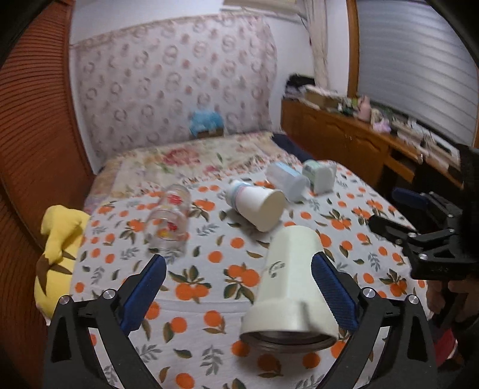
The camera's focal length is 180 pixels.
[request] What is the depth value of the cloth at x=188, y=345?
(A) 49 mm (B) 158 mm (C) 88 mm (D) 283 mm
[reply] B
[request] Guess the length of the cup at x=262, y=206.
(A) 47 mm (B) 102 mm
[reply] B
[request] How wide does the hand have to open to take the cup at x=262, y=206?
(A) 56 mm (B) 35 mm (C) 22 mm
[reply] A
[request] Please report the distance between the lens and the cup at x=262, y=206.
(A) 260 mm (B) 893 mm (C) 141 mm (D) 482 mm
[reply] A
